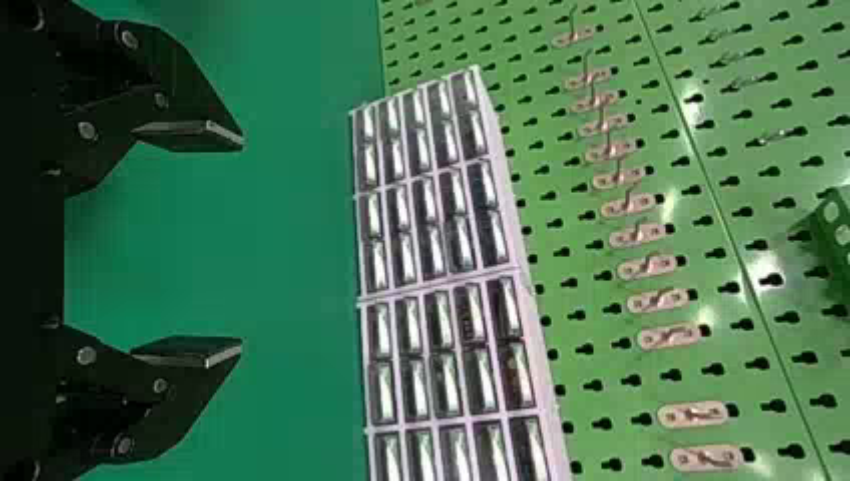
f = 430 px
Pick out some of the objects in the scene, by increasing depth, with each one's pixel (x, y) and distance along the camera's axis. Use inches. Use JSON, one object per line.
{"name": "white drawer organizer", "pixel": [456, 373], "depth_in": 20.1}
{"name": "metal pegboard hook", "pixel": [692, 413], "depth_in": 21.4}
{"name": "green perforated pegboard", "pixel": [712, 315], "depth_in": 22.5}
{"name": "metal pegboard hook", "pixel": [778, 135], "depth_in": 24.0}
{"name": "metal pegboard hook", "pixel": [740, 83], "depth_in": 25.7}
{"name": "metal pegboard hook", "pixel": [728, 57], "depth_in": 26.4}
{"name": "metal pegboard hook", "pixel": [714, 35], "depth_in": 27.2}
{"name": "metal pegboard hook", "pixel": [576, 33], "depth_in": 31.0}

